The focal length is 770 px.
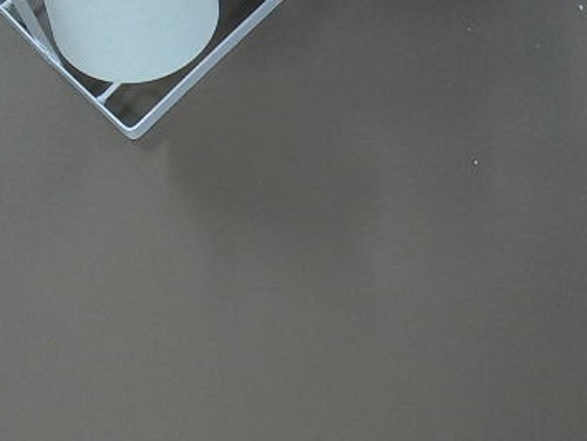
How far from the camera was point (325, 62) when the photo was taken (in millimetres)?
442

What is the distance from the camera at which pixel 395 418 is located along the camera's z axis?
396 mm

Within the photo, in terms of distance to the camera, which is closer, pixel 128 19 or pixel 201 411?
pixel 128 19

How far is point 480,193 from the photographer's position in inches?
16.85

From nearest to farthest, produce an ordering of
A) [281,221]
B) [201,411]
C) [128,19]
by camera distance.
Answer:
[128,19]
[201,411]
[281,221]

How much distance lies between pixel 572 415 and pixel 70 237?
0.28 m

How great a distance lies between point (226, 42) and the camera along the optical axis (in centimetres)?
43.2

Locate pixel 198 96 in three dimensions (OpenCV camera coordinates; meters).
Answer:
(-0.053, -0.068, 0.433)

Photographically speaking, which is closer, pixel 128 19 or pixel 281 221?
pixel 128 19

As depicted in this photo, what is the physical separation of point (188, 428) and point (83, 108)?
0.18 meters

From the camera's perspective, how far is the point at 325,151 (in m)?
0.43

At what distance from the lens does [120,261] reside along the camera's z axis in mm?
409

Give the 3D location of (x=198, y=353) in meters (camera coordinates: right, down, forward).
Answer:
(-0.050, 0.070, 0.399)

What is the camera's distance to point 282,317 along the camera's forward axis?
40.6 cm

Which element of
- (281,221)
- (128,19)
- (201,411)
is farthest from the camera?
(281,221)

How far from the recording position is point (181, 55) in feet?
1.12

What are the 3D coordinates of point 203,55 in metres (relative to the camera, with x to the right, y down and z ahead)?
(-0.051, -0.092, 0.438)

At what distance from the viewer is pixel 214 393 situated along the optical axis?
1.293ft

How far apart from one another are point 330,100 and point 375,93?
25mm

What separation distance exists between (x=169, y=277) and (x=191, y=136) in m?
0.08

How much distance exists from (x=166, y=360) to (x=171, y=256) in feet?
0.18

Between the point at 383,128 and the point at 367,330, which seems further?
the point at 383,128

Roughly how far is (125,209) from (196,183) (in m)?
0.04
